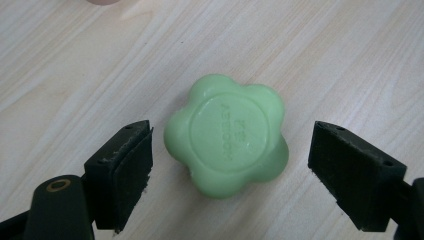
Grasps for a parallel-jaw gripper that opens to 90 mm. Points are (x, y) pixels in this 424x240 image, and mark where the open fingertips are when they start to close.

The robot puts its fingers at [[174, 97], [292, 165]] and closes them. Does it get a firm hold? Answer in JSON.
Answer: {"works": true}

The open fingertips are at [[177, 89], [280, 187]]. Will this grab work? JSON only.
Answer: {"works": true}

